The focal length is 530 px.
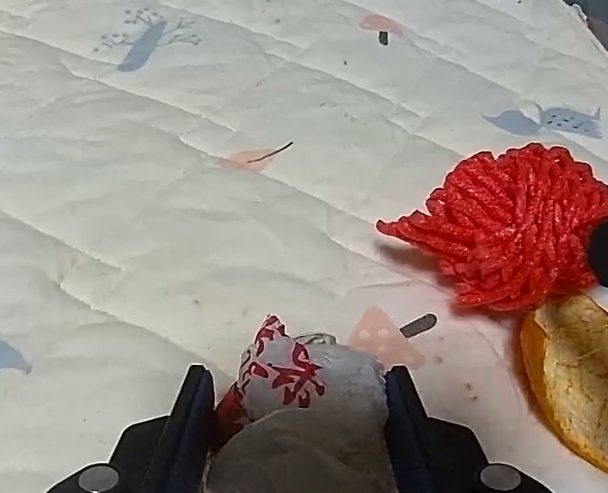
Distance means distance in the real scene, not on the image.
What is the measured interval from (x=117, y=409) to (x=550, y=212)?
5.43 inches

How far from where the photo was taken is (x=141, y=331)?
0.15m

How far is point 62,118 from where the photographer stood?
0.20m

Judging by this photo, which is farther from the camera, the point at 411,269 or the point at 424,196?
the point at 424,196

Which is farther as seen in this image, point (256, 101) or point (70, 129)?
point (256, 101)

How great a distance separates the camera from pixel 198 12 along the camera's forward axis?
267 millimetres

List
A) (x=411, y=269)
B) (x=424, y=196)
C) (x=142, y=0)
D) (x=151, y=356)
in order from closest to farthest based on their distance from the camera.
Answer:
(x=151, y=356)
(x=411, y=269)
(x=424, y=196)
(x=142, y=0)

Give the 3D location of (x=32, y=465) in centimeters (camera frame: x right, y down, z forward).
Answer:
(-7.3, 5.9, 12.1)

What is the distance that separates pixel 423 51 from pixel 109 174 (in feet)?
0.62

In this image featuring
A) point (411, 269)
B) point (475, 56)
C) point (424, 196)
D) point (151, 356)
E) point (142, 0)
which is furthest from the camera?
point (475, 56)

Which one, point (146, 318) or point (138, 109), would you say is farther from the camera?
point (138, 109)

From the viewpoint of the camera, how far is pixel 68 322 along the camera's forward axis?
0.15m

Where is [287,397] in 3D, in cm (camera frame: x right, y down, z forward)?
(-0.3, 3.1, 10.4)

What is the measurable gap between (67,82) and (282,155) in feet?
0.35

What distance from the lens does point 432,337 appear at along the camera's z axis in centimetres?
17.0

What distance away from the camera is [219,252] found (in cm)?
17.6

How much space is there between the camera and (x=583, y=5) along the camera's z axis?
2.638 feet

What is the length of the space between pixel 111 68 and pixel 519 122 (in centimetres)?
20.8

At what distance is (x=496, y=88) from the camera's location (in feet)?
0.91

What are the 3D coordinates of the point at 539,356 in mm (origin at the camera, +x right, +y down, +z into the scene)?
(75, 35, 153)

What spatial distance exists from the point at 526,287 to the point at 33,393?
14.9cm

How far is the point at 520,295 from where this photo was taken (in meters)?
0.15

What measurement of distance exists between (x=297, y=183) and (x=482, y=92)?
5.32 inches
